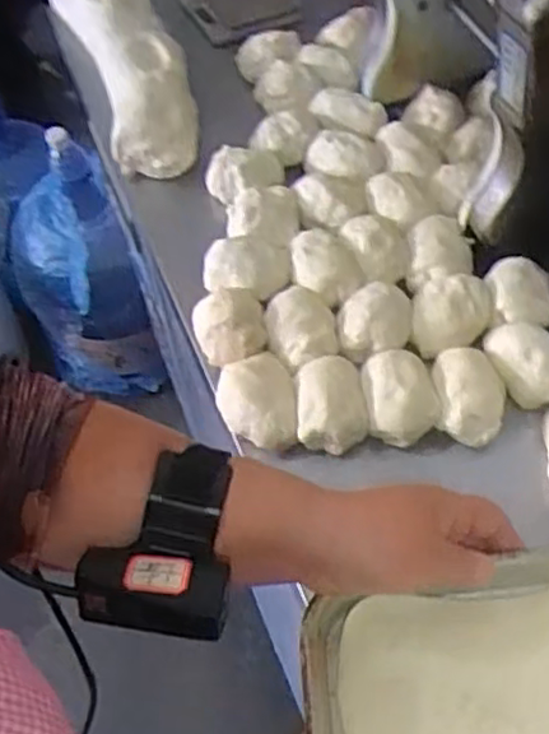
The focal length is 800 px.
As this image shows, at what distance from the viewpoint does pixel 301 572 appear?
39.5cm

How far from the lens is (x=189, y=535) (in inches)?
15.17

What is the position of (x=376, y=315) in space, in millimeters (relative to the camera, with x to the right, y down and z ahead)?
(88, -43, 693)

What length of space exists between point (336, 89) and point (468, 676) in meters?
0.68

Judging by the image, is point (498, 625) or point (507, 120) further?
point (507, 120)

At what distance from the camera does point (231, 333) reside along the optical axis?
2.320ft

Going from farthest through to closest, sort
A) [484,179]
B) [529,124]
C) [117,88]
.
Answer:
[117,88], [484,179], [529,124]

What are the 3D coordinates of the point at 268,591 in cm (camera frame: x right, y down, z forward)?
(-1.0, 34.1, 118.2)

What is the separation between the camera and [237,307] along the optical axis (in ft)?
2.38

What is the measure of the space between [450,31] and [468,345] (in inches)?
14.47

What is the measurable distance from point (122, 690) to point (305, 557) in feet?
3.34

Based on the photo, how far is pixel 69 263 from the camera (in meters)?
1.39

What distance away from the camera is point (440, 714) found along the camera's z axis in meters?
0.40

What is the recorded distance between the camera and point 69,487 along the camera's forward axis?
15.45 inches

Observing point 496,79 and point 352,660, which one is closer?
point 352,660

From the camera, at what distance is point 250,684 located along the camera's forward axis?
1.25 meters

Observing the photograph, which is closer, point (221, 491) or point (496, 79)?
point (221, 491)

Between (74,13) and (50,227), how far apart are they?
48.4 cm

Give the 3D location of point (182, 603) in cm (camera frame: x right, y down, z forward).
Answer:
(-4.2, 10.8, 35.7)

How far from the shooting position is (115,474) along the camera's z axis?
0.39 meters

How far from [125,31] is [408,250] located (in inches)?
16.29

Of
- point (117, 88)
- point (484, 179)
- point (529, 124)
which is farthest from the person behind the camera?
point (117, 88)

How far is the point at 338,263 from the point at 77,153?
74.2 cm
